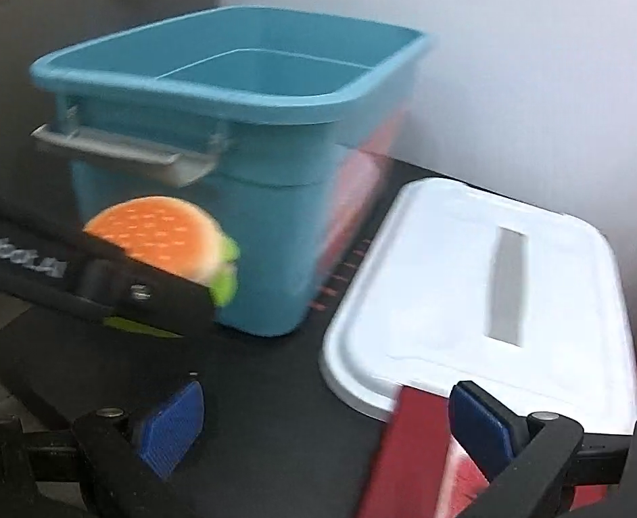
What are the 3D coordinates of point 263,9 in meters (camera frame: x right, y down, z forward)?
(-0.058, -0.259, 0.488)

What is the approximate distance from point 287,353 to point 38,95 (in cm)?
30.4

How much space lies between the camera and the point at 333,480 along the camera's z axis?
10.97 inches

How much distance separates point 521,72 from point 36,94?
1.438 ft

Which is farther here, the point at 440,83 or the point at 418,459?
the point at 440,83

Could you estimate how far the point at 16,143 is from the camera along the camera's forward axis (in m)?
0.38

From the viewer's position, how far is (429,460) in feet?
0.82

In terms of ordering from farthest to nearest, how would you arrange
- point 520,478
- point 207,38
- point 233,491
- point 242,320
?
point 207,38
point 242,320
point 233,491
point 520,478

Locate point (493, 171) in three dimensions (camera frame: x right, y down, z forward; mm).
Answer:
(179, -91, 503)

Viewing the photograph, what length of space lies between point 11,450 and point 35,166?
41.1 cm

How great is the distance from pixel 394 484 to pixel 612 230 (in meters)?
0.38

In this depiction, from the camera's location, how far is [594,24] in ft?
1.24

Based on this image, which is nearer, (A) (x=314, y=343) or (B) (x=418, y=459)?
(B) (x=418, y=459)

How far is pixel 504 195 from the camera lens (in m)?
0.51

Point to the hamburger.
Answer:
[163, 237]

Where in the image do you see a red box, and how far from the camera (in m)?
[404, 460], 0.250 m

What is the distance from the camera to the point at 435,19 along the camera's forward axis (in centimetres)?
45.1

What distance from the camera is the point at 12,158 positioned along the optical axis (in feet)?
1.25

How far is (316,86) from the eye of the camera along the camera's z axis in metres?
0.49
